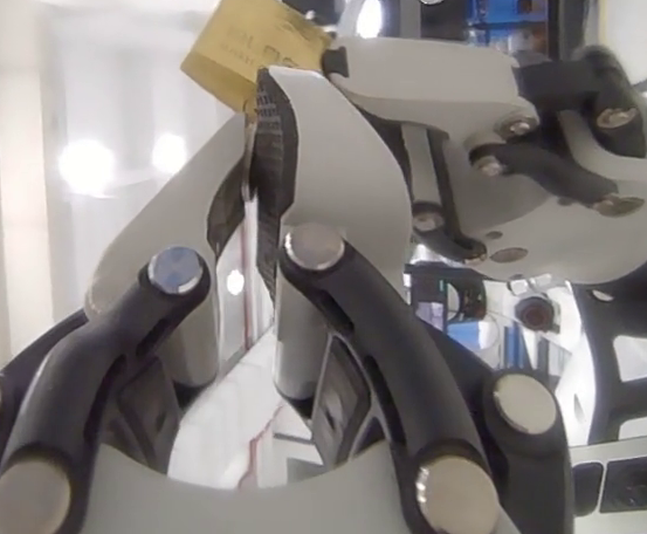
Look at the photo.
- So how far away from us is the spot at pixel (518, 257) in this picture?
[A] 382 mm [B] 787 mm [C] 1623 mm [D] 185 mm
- [D]
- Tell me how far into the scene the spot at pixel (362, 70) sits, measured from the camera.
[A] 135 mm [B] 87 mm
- [A]
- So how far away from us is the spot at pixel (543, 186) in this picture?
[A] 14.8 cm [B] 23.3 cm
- [A]
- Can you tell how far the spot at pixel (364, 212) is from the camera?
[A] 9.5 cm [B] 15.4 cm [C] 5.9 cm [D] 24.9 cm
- [A]
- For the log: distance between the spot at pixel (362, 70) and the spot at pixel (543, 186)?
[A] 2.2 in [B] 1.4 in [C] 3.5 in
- [A]
